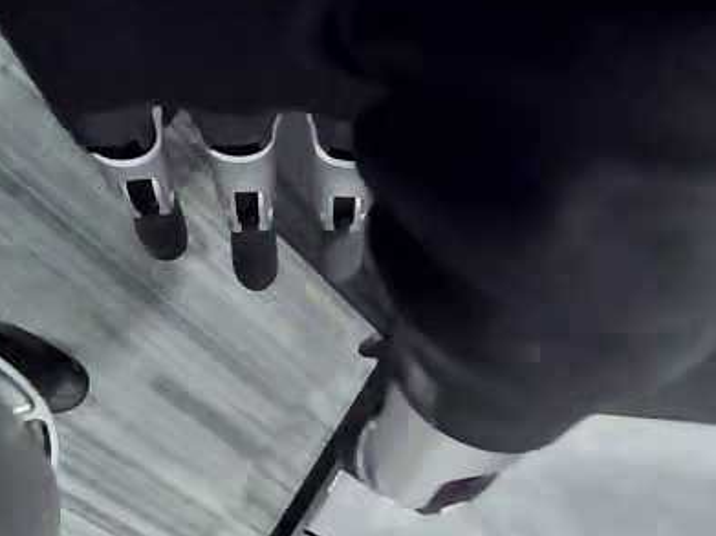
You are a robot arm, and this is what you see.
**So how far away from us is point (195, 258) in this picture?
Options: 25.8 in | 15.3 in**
25.8 in

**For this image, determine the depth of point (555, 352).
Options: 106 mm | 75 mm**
75 mm

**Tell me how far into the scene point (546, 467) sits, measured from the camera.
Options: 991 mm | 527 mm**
527 mm

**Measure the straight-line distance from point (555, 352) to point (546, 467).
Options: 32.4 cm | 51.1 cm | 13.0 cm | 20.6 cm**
51.1 cm

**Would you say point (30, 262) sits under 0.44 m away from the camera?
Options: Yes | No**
No

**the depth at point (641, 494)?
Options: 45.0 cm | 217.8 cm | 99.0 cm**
45.0 cm

